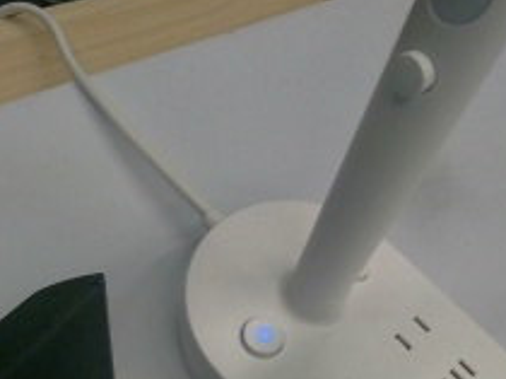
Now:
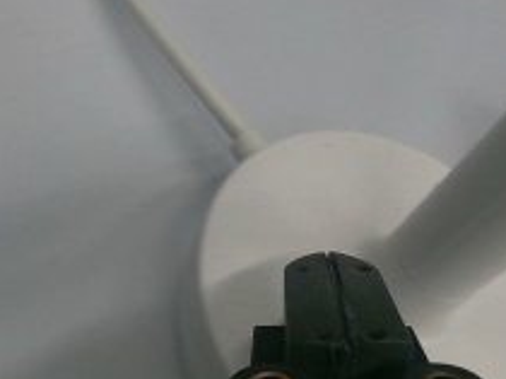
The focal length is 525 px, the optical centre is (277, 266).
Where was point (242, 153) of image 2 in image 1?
[208, 225]
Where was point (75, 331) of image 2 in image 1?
[120, 352]
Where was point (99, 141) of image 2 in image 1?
[117, 230]
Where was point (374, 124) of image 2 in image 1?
[305, 182]
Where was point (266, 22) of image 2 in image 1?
[220, 121]
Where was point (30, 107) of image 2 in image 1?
[70, 215]
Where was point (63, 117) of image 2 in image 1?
[92, 218]
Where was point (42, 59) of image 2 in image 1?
[72, 181]
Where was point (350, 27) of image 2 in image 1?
[283, 111]
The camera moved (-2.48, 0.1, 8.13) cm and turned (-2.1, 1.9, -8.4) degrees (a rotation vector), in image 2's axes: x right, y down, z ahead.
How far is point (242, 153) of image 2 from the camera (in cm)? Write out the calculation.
Same point in image 1: (208, 225)
Lens distortion: small
Corrected for the turn = (208, 225) rotated by (2.1, -1.9, 8.4) degrees = (198, 194)
Disparity in x = 198 − 242 = -44 px
Pixels from centre = 198 − 277 = -79 px
Depth = (focal length × move right − pixels from centre × move ahead) ÷ disparity = (525 × (-2.48) − (-79) × 8.13) ÷ (-44) = (-1302 − (-642.27)) ÷ (-44) = -659.73 ÷ (-44) = 15.0 cm
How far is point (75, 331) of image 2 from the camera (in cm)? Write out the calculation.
Same point in image 1: (120, 352)
Lens distortion: small
Corrected for the turn = (120, 352) rotated by (2.1, -1.9, 8.4) degrees = (92, 308)
Disparity in y = 308 − 331 = -23 px
Pixels from centre = 308 − 266 = 42 px
Depth = (focal length × move down − pixels from centre × move ahead) ÷ disparity = (525 × 0.1 − 42 × 8.13) ÷ (-23) = (52.5 − 341.46) ÷ (-23) = -288.96 ÷ (-23) = 12.6 cm
